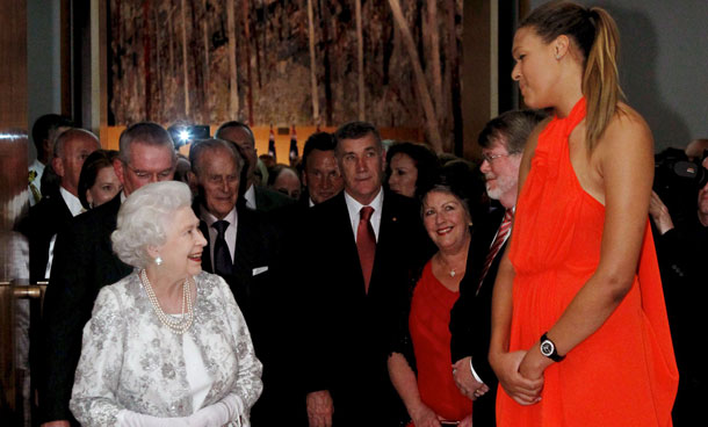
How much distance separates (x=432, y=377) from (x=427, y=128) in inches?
230

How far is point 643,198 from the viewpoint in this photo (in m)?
2.13

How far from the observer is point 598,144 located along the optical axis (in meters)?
2.16

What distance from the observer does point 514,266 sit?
7.72 feet

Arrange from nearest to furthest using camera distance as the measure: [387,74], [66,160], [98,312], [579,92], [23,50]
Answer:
[579,92] < [98,312] < [23,50] < [66,160] < [387,74]

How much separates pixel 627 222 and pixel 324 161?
3396 millimetres

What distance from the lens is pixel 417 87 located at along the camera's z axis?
365 inches

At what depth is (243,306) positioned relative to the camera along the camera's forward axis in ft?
10.8

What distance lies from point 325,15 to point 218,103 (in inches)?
57.7

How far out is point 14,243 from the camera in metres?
3.29

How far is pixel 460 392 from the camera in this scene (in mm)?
3316

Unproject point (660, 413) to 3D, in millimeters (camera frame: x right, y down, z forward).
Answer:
(760, 496, 2273)

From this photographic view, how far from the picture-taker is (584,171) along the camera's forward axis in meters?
2.20

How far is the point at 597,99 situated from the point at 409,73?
7260 mm

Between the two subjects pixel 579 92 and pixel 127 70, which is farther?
pixel 127 70

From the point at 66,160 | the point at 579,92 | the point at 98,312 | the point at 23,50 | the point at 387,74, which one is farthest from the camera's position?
the point at 387,74

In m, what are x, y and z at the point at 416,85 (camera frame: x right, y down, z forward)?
(0.63, -1.30, 9.29)

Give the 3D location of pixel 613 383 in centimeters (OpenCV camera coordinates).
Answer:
(63, 41, 222)

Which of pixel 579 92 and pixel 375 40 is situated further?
pixel 375 40

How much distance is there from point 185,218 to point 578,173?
4.05 feet

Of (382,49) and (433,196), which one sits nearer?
(433,196)

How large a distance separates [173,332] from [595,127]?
1.38 m

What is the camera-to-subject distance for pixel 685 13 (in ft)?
18.3
